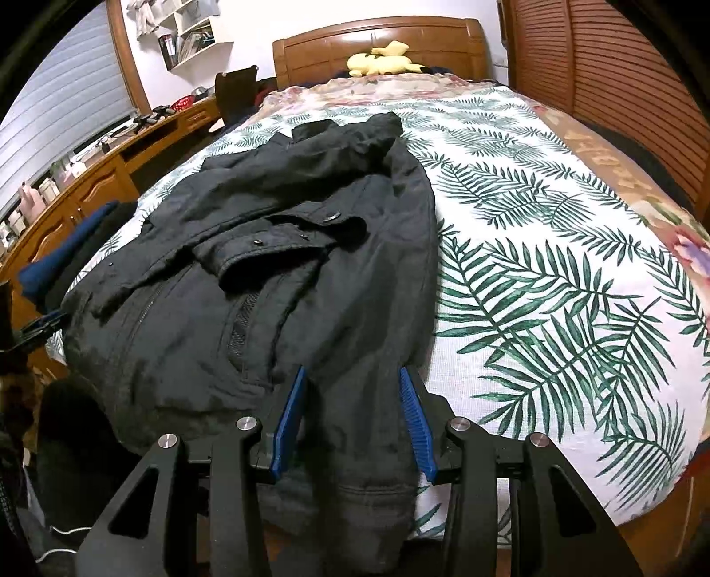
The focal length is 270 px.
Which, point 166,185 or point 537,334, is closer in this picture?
point 537,334

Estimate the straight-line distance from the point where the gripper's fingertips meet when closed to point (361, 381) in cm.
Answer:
0.3

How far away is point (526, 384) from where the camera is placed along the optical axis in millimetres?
110

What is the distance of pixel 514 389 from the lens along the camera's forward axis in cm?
11.0

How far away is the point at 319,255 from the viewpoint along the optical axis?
0.19 metres

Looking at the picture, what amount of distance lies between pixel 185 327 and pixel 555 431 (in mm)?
224

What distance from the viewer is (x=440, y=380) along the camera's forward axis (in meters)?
0.12

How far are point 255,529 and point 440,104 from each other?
0.78m

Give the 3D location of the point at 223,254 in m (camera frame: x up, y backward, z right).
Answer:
(0.037, -0.186, -0.095)

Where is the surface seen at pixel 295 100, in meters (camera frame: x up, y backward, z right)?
(1.045, -1.126, -0.298)

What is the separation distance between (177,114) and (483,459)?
184.9cm

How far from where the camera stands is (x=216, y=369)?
14.7 centimetres

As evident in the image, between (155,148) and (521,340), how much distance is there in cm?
167.9

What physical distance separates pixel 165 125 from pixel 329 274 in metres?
1.70

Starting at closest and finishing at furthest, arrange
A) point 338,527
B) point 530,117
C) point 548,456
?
point 548,456 → point 338,527 → point 530,117

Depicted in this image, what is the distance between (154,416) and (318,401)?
0.11 meters

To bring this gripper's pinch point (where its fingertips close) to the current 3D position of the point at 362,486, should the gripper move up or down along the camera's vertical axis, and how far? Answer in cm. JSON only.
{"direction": "down", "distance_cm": 3.8}

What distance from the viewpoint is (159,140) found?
1035 millimetres

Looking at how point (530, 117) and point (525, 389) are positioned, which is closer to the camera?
point (525, 389)

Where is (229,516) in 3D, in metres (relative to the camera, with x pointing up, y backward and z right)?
(-0.046, -0.044, -0.027)

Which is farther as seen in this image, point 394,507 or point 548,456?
point 394,507

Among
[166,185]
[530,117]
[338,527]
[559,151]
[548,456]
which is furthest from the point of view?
[166,185]

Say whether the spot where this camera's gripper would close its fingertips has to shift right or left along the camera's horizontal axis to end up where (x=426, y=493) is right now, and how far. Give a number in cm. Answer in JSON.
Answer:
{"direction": "right", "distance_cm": 2.9}

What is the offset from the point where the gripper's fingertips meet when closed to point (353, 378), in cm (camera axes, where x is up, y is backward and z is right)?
(0.2, -0.1, -0.1)

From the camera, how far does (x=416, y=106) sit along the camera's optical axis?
54.2 cm

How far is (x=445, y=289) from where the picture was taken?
0.16m

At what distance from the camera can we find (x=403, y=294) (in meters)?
0.15
